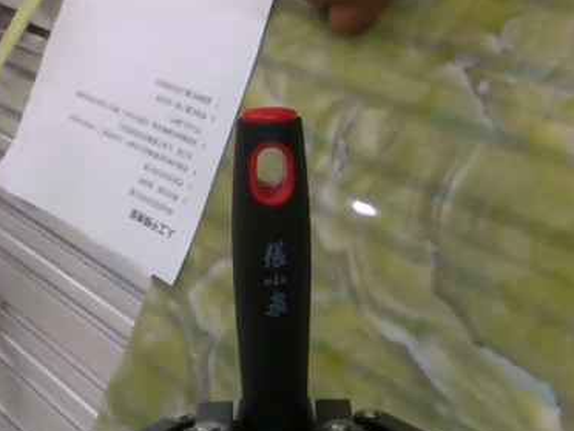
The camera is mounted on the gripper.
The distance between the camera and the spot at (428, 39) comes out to 42.8 cm.
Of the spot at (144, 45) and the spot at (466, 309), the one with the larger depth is the spot at (144, 45).
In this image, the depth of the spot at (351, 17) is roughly 43.7 cm.
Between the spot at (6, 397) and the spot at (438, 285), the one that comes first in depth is the spot at (438, 285).
